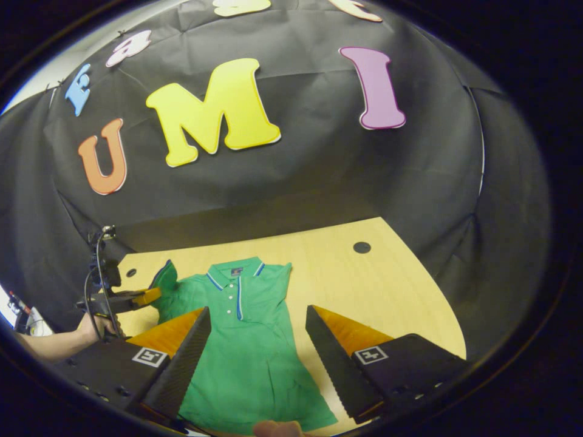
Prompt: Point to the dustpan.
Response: I can't see the dustpan here.

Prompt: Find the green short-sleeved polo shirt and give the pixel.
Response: 245,340

